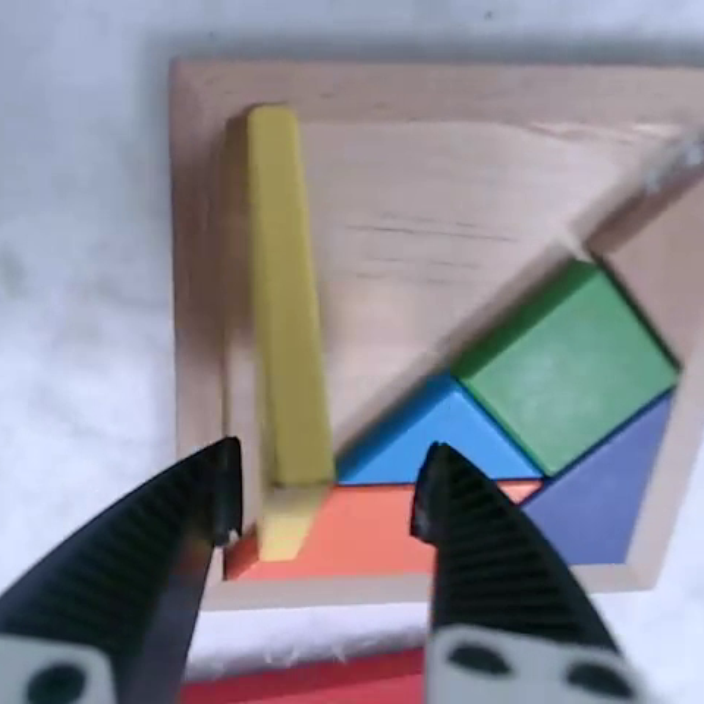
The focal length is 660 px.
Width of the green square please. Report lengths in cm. 3.6 cm
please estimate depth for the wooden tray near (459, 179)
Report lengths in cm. 13.2 cm
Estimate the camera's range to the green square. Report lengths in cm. 14.2 cm
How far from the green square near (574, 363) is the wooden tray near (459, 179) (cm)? 4.7 cm
